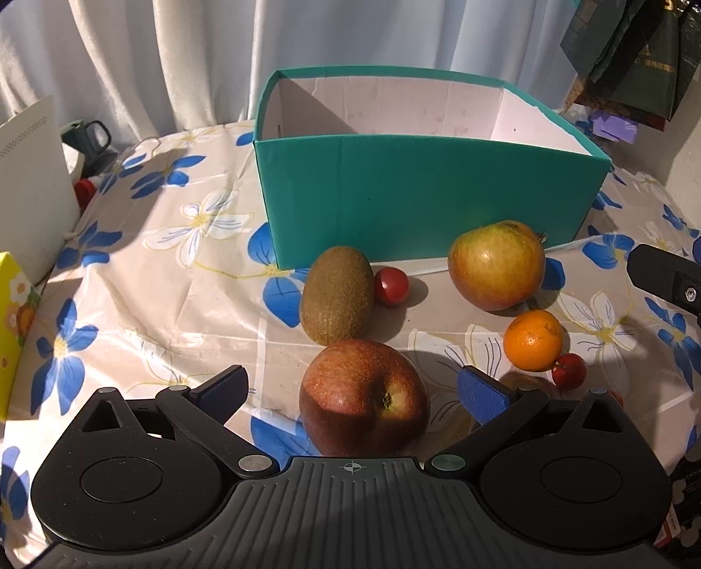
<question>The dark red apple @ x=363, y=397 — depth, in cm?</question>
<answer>13.6 centimetres</answer>
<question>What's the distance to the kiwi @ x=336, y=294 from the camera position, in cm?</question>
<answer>19.4 centimetres</answer>
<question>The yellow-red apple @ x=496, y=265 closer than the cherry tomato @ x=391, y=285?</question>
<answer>Yes</answer>
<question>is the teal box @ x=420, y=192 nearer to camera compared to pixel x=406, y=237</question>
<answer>Yes</answer>
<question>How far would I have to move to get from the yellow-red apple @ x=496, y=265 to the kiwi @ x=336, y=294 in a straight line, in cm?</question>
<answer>10.0 centimetres</answer>
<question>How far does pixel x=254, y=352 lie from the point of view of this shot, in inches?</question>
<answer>8.1 inches</answer>
